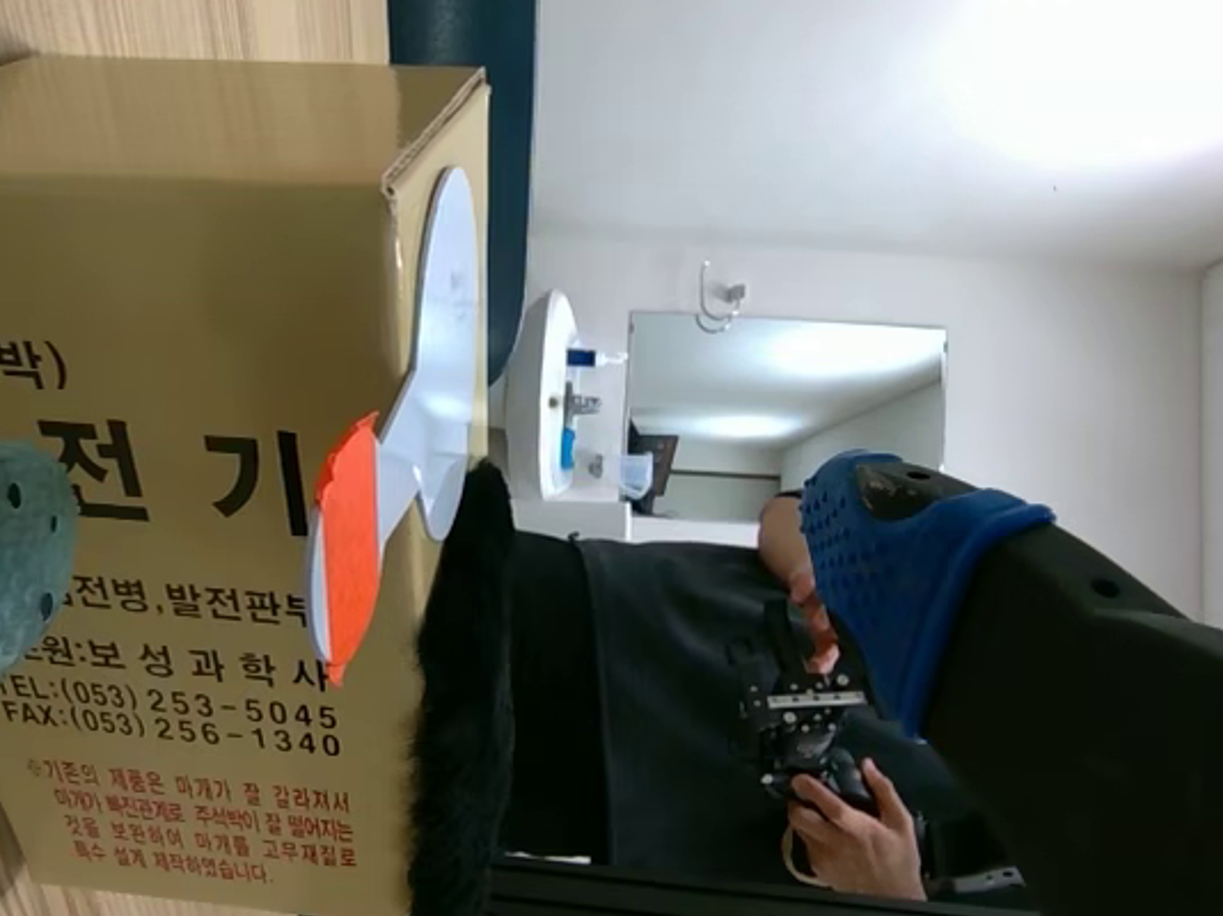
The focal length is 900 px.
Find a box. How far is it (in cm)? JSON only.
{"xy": [138, 269], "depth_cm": 12.8}
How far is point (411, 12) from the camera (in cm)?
51.9
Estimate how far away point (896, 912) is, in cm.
77.8
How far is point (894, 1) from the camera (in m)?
1.546
